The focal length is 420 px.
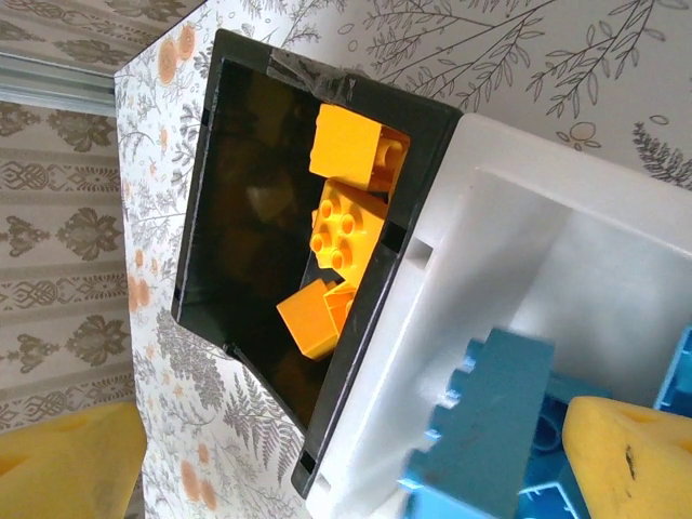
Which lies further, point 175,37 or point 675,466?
point 175,37

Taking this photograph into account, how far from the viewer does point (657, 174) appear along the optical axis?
0.440ft

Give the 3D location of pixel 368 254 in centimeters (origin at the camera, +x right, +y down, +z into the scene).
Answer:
(0.7, -0.2, 16.7)

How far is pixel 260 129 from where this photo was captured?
0.20 meters

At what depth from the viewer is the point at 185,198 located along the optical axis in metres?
0.38

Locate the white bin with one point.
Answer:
(519, 216)

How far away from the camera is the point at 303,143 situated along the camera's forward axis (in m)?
0.21

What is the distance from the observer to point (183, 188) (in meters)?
0.38

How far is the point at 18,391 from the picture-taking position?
0.50 metres

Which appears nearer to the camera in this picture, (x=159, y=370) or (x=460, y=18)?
(x=460, y=18)

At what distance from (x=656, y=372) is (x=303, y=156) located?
173 millimetres

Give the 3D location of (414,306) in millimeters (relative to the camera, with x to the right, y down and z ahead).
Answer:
(18, 13, 113)

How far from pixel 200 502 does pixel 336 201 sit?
37.7cm

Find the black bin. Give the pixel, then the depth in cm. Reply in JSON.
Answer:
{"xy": [200, 216], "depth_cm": 20.2}

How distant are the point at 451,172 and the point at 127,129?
0.47m

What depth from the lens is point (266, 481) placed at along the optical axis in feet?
1.05

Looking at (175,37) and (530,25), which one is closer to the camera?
(530,25)

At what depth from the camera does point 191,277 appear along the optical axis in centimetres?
21.7

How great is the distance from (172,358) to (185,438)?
0.266 feet
